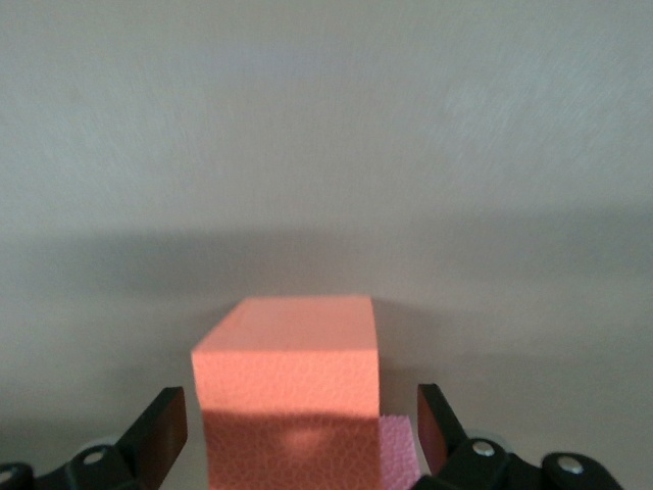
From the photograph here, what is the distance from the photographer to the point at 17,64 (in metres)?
0.18

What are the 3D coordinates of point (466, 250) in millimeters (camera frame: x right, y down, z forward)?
(63, 2, 179)

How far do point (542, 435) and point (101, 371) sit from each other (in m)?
0.22

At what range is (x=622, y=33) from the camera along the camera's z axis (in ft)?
0.52

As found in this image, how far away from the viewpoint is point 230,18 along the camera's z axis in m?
0.17

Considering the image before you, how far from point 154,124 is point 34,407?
163mm

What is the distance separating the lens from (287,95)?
0.566 feet

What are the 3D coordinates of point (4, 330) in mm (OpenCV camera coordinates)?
(-166, 43, 200)

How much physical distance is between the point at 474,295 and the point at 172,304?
0.14 metres

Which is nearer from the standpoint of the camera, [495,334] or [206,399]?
[206,399]

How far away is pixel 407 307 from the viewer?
0.19 metres

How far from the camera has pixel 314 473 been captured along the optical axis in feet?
0.42

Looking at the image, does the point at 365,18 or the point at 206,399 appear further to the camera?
the point at 365,18

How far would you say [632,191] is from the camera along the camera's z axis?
169 millimetres

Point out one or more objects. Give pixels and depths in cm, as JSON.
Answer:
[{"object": "orange block", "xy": [287, 399], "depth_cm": 12.5}]

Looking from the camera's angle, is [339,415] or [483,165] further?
[483,165]

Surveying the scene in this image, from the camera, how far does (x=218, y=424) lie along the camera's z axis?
128 mm

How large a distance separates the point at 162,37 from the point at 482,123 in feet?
0.47
